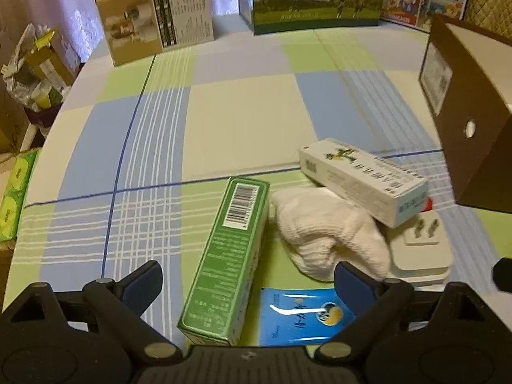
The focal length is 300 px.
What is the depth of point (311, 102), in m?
0.354
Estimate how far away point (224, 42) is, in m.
0.467
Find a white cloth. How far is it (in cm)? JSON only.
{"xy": [324, 231], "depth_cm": 19.0}
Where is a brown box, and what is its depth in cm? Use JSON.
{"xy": [482, 95], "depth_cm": 20.0}
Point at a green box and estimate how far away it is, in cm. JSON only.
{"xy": [213, 314], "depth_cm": 15.4}
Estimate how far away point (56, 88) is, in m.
0.799
